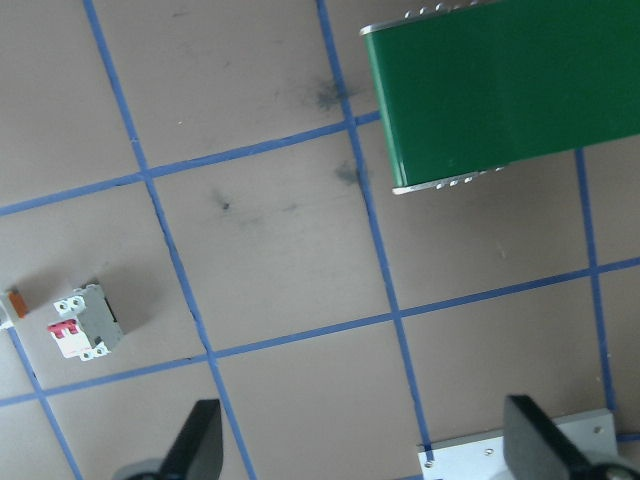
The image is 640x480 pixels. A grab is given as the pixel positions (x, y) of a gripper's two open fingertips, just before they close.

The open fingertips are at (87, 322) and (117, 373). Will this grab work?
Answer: No

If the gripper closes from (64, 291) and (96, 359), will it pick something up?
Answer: Yes

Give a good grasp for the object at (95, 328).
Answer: [[67, 291], [103, 357]]

